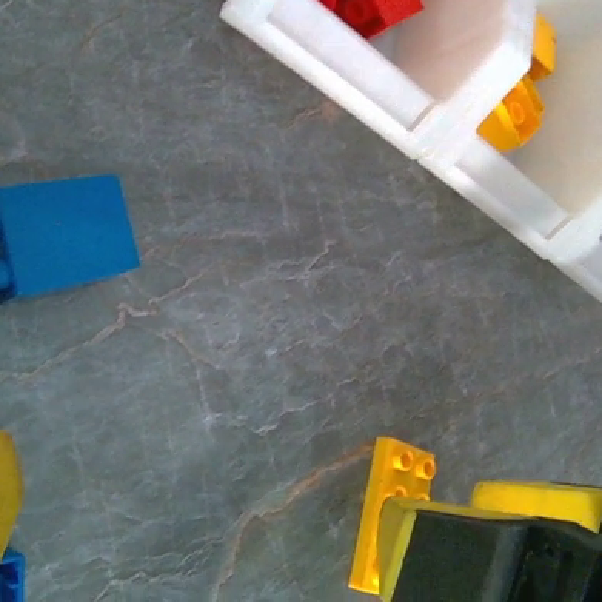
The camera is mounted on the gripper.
how far forward must the claw go to be level with the blue brick
(in inches) Leave out the unit.
=> 3.6
how far forward must the claw go to be level with the tray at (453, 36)
(in inches) Leave out the unit.
=> 10.0
am I lined up on the tray to within 2 inches
=> no
